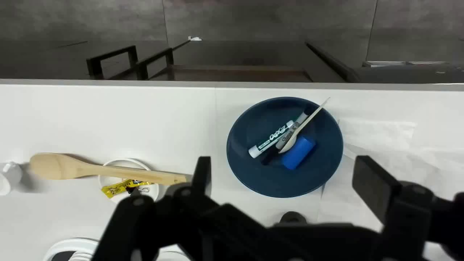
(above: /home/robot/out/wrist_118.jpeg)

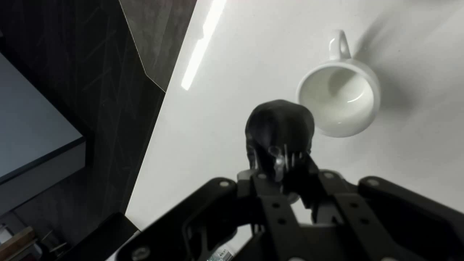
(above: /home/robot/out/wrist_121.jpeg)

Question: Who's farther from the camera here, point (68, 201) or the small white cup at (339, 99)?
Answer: point (68, 201)

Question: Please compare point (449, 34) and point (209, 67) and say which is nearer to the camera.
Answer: point (449, 34)

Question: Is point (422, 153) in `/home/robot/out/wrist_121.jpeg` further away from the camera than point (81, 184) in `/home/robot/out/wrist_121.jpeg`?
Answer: no

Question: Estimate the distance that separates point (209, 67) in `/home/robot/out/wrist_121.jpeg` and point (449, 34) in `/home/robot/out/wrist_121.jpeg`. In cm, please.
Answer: 22.3 centimeters

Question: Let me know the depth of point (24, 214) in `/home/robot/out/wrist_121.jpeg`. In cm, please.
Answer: 488.1 centimeters

